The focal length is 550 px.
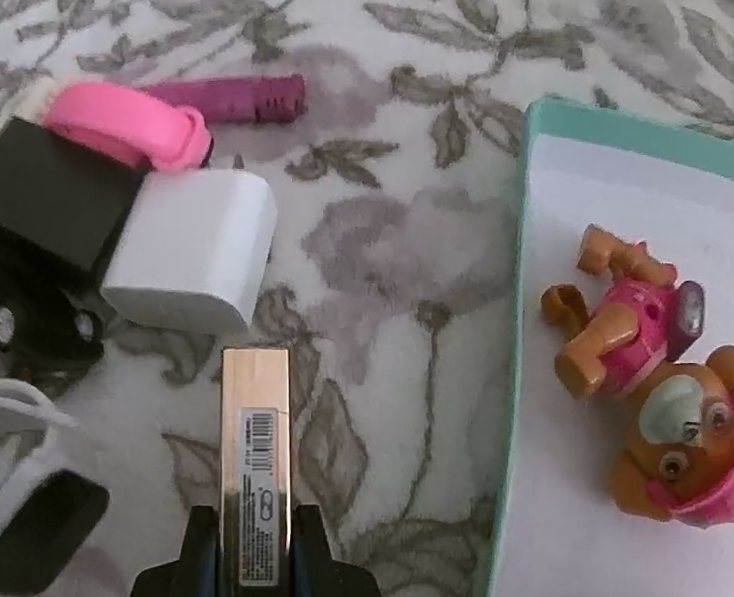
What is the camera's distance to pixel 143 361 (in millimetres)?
158

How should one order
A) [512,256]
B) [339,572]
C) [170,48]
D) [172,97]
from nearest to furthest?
1. [339,572]
2. [512,256]
3. [172,97]
4. [170,48]

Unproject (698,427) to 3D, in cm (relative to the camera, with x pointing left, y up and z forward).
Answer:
(-7.4, -2.4, 10.2)

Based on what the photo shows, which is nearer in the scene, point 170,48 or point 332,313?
point 332,313

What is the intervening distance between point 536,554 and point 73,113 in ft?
0.589

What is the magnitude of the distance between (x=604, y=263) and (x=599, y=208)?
42mm

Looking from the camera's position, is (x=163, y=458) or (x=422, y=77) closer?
(x=163, y=458)

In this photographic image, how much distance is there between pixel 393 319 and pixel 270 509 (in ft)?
0.235

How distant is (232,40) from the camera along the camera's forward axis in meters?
0.219

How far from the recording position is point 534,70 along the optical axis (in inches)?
7.94

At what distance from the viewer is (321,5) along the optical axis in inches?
8.90

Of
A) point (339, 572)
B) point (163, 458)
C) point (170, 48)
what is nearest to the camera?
point (339, 572)

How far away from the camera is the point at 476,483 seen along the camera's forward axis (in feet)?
0.452

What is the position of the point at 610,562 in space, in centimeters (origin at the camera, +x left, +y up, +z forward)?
(-6.8, -6.5, 12.3)

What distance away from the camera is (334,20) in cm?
22.0

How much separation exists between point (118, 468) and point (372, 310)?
0.290ft

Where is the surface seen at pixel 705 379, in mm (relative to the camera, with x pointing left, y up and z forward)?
(-81, -15, 110)

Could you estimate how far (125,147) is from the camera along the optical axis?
147 mm

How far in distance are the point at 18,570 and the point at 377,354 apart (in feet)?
0.370

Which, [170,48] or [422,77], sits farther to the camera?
[170,48]

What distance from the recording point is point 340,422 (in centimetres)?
14.7

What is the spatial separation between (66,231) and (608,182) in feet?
0.571

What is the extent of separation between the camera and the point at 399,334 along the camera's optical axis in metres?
0.157
